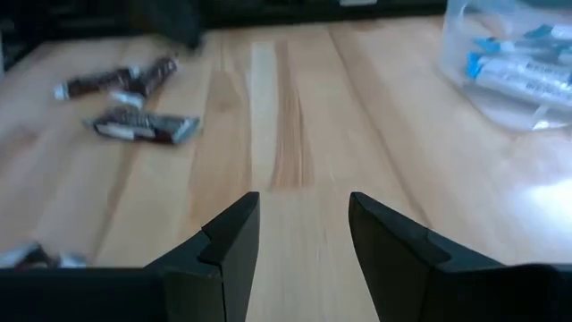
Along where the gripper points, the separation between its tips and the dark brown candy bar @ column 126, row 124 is 13.0 cm.
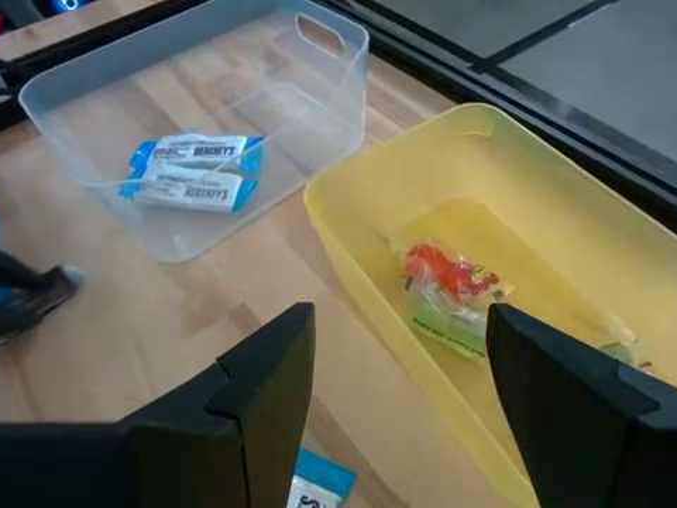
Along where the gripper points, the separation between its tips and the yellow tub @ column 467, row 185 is 20.2 cm.
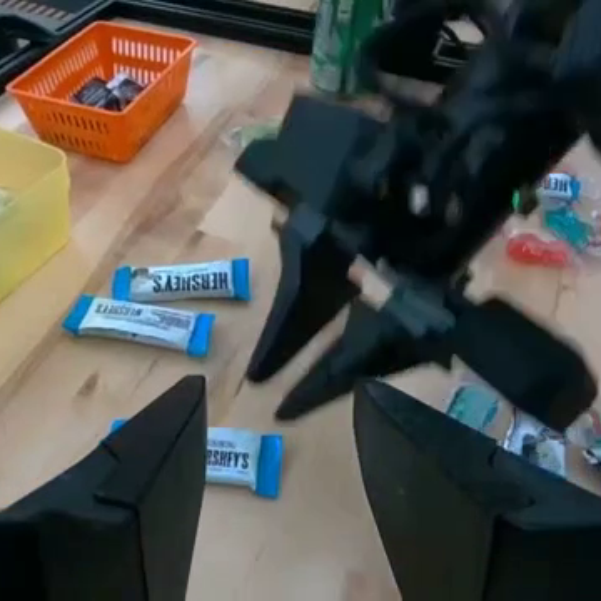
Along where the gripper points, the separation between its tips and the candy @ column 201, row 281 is 25.2 cm.
